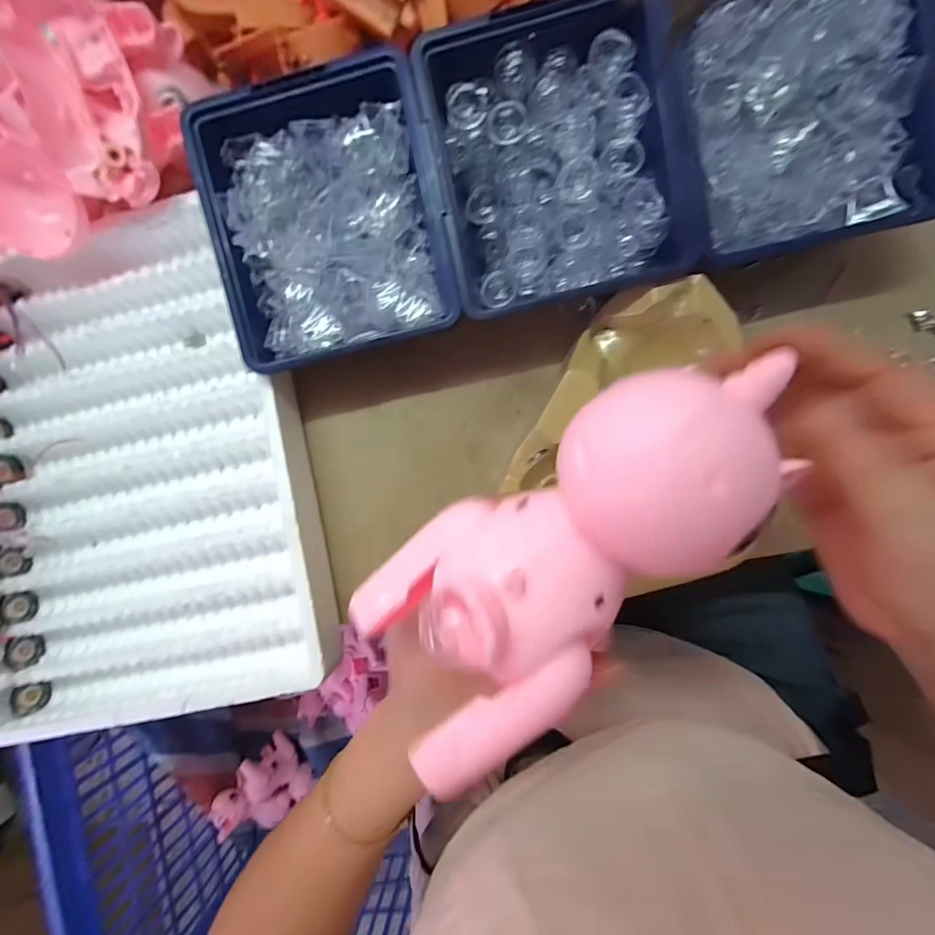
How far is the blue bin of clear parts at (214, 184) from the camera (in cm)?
29.1
